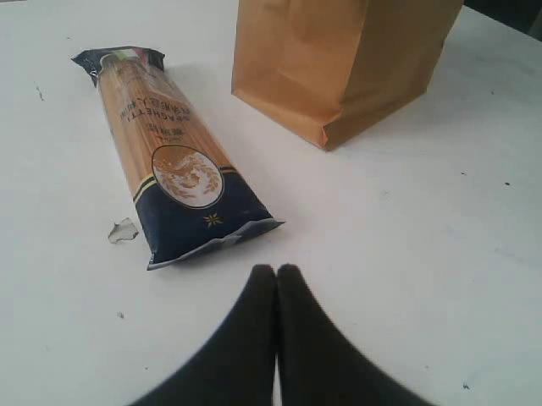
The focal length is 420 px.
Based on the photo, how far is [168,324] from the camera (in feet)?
0.845

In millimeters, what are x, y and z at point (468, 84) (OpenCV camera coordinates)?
(273, -137, 578)

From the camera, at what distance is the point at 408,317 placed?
0.934ft

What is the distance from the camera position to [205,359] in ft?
0.236

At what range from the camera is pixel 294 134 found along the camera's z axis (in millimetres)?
430

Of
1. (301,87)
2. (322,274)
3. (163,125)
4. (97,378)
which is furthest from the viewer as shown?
(301,87)

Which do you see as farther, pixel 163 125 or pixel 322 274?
pixel 163 125

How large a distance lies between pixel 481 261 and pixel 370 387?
0.310 meters

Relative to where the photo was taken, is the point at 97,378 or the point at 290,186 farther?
the point at 290,186

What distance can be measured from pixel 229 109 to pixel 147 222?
201mm

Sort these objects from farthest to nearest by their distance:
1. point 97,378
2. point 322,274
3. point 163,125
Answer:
point 163,125 > point 322,274 > point 97,378

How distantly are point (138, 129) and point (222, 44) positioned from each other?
0.912 feet

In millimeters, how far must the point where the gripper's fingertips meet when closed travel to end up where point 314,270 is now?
190

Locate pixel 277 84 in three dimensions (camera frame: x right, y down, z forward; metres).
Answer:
(0.008, -0.100, 0.416)

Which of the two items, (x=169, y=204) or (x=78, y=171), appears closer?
(x=169, y=204)

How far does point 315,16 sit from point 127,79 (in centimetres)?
17.8

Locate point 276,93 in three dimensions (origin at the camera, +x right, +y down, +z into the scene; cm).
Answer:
(0.7, -9.2, 42.3)

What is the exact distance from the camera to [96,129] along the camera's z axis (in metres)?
0.391

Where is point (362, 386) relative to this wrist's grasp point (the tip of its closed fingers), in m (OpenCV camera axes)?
(0.012, -0.001, -0.056)

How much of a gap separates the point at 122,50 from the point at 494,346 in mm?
414

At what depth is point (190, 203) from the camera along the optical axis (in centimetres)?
28.7

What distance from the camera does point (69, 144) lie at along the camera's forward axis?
370 mm

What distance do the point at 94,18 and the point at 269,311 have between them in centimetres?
59.8

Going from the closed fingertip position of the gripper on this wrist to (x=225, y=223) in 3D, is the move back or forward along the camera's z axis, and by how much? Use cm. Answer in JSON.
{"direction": "forward", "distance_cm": 16.4}

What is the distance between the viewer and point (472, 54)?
66.1cm

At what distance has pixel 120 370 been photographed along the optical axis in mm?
235

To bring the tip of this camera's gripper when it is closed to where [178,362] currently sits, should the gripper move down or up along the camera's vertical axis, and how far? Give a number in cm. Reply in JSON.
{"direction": "down", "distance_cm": 7.1}
